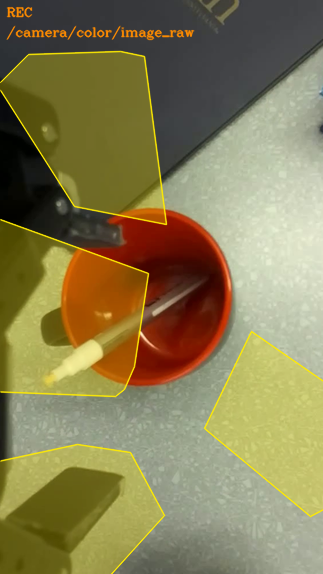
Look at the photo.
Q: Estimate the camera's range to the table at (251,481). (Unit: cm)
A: It's about 26.1 centimeters away.
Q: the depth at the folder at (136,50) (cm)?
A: Looks like 32.0 centimeters.
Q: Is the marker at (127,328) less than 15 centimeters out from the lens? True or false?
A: False.
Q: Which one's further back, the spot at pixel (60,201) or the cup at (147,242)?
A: The cup at (147,242) is deeper.
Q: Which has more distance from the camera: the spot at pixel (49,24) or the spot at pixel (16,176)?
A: The more distant is the spot at pixel (49,24).
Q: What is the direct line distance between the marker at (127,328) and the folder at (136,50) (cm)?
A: They're about 22.7 centimeters apart.
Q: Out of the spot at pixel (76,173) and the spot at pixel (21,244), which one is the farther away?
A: The spot at pixel (76,173), by depth.
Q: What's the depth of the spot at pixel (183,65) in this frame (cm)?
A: It's 31.2 centimeters away.
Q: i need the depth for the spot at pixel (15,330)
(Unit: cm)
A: That's 32.0 centimeters.
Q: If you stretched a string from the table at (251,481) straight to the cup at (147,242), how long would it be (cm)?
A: Straight line: 15.8 centimeters.
